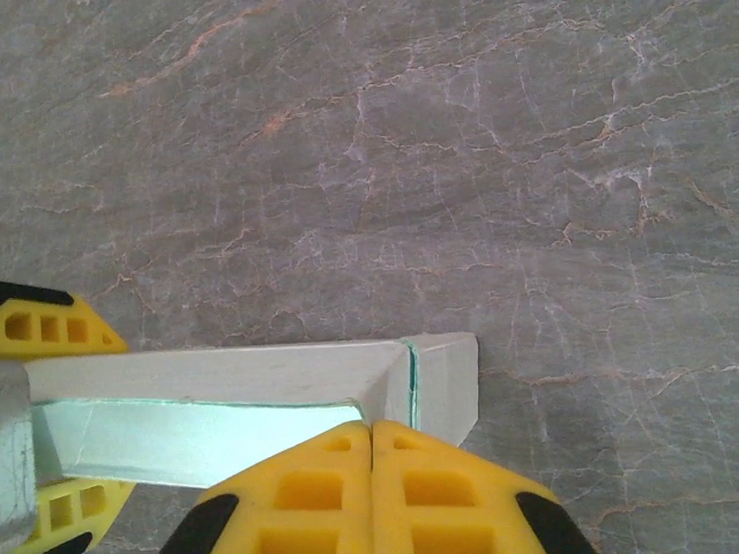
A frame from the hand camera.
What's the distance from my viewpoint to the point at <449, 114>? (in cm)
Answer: About 24.8 cm.
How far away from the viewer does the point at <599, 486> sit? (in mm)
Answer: The depth is 185 mm.
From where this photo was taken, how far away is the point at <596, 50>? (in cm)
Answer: That's 22.6 cm.
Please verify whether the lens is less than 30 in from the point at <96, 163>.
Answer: Yes
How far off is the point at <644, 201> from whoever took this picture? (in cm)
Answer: It's 20.2 cm away.
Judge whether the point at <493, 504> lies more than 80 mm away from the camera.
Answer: No
